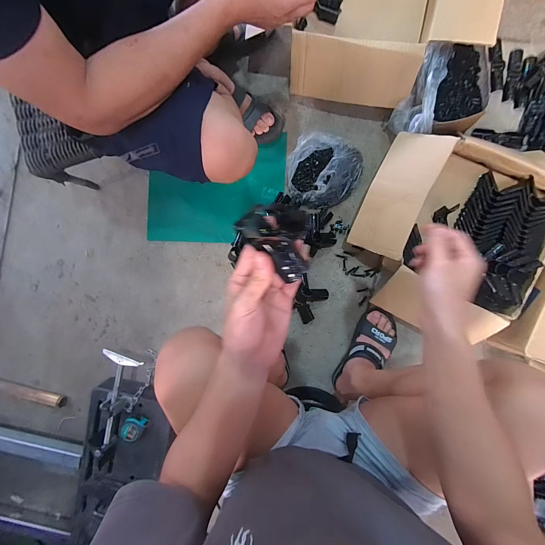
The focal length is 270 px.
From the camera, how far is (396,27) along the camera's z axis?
2.195ft

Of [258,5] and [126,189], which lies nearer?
[258,5]

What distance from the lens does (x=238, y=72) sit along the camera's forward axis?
78.7 centimetres

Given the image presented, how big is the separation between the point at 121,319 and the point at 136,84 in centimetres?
65.7

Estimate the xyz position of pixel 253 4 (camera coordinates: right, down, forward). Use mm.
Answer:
(-26, -373, 382)

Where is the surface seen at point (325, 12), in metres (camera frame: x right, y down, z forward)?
(0.129, -0.628, 0.663)

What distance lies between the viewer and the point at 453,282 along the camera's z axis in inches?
12.98

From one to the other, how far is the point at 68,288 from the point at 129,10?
0.731 meters

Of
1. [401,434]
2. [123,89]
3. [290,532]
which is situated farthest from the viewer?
[401,434]

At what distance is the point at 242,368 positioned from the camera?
291 mm

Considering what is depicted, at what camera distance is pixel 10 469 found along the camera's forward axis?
0.907m

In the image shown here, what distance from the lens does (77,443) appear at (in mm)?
872

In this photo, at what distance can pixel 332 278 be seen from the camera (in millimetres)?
767

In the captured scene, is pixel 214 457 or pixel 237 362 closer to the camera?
pixel 237 362

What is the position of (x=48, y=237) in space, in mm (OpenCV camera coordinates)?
(-695, -107, 850)

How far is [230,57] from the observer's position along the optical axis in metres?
0.781

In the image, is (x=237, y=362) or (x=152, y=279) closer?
(x=237, y=362)

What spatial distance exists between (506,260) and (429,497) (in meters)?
0.492

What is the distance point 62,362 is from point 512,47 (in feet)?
4.995

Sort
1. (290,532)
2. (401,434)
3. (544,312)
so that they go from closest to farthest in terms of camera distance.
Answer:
(290,532) < (401,434) < (544,312)

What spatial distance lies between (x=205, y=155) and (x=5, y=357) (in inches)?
38.42

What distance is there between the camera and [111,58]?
372 millimetres

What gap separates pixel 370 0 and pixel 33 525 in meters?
1.763
